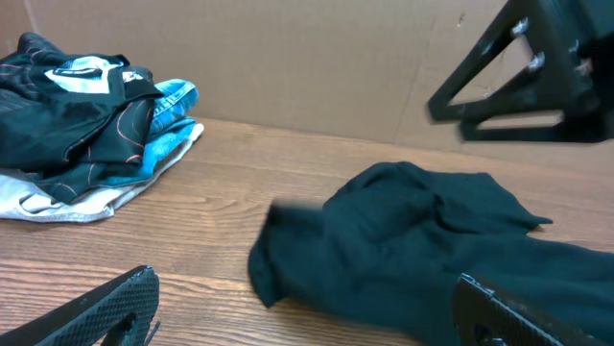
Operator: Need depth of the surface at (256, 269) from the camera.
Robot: 29.9 centimetres.
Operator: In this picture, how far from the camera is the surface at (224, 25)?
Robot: 52.7 centimetres.
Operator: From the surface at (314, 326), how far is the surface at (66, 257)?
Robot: 23.6 centimetres.
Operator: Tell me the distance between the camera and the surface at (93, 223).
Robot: 32.5 centimetres.
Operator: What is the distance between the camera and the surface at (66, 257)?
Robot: 28.6 centimetres.
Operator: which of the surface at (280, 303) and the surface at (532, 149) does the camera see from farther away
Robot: The surface at (532, 149).
